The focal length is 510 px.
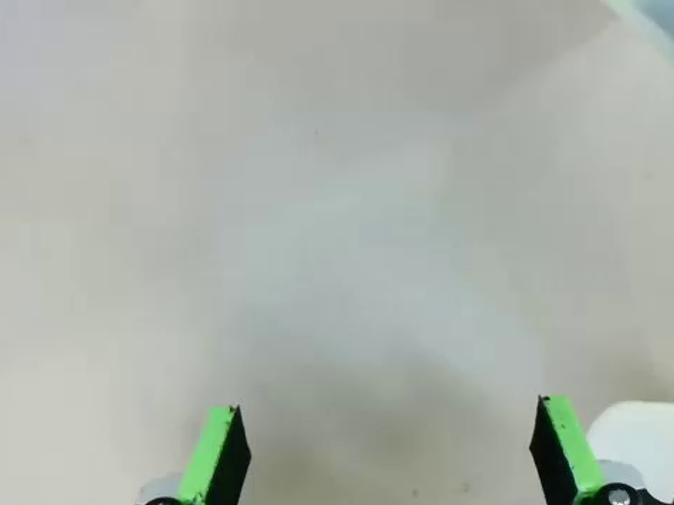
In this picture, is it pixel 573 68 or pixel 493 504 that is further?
pixel 573 68

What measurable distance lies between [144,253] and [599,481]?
0.718ft

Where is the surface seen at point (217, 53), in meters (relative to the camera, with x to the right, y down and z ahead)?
(-0.065, -0.109, 0.262)

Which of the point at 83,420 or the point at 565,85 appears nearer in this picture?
the point at 83,420

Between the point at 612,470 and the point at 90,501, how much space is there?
0.785 ft

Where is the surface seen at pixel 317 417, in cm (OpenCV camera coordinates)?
(-1.0, 7.8, 23.6)

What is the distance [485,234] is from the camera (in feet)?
0.842

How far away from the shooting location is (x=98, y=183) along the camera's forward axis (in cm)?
24.6

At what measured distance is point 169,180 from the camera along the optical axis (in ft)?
0.817

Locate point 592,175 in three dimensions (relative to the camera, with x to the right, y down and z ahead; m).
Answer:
(0.145, -0.046, 0.267)

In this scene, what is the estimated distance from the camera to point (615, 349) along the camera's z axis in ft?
0.829

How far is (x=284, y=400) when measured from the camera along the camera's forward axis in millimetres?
237

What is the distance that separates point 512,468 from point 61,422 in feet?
0.764

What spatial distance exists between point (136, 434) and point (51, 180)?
0.139 m

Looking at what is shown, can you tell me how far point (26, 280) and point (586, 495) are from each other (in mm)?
261

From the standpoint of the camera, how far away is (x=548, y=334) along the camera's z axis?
251 mm

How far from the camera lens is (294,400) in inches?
9.32

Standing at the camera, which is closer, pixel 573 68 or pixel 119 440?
pixel 119 440

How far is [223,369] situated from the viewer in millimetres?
237

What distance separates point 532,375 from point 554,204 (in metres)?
0.092

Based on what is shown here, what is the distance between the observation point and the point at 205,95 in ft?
0.845
